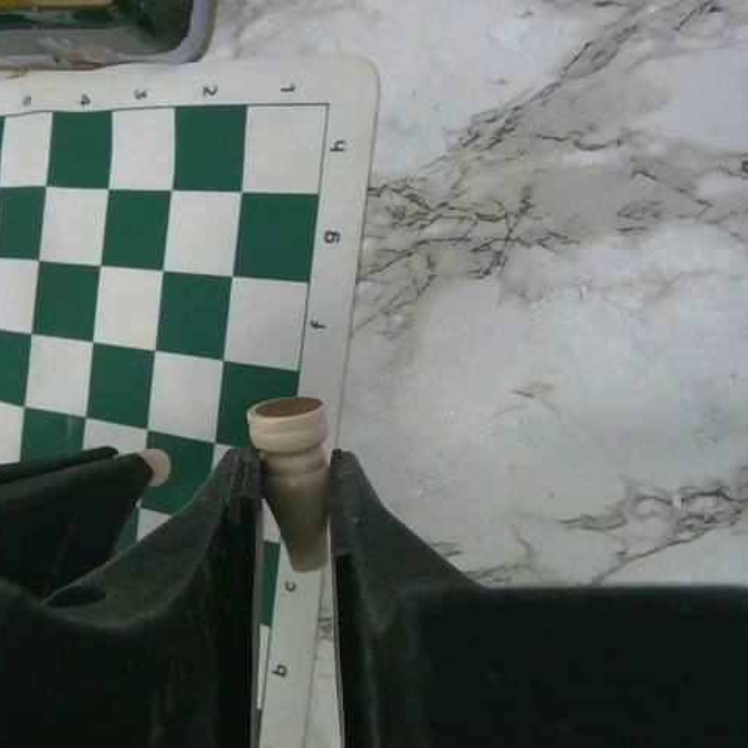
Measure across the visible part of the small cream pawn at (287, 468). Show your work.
Actual size ~ 3.5 cm
Endpoints: (286, 399), (289, 557)
Size in pixels = sqrt((289 - 286)**2 + (557 - 399)**2) = 158 px
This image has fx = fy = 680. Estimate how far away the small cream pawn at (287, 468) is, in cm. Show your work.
Distance = focal length * actual size / size in pixels = 680 * 3.5 / 158 = 15.1 cm
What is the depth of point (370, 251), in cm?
27.5
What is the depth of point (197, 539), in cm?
9.2
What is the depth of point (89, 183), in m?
0.329
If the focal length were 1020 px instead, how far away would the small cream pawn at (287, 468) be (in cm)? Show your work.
Distance = focal length * actual size / size in pixels = 1020 * 3.5 / 158 = 22.6 cm
